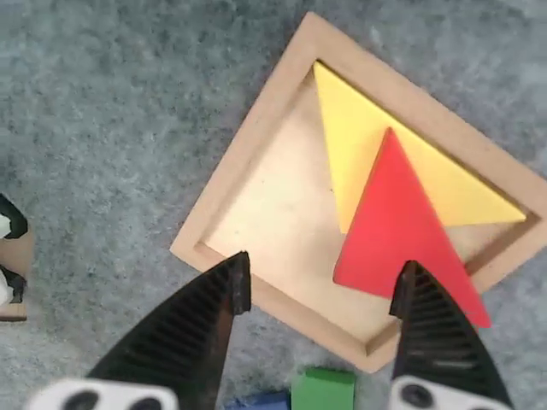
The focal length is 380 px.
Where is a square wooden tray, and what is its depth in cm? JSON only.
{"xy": [250, 140], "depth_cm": 15.1}
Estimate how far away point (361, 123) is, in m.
0.139
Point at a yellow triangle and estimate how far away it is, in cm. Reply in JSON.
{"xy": [355, 145], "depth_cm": 14.3}
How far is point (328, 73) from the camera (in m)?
0.133
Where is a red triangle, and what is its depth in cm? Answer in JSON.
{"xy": [397, 231], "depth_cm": 15.0}
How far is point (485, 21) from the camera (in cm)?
12.6
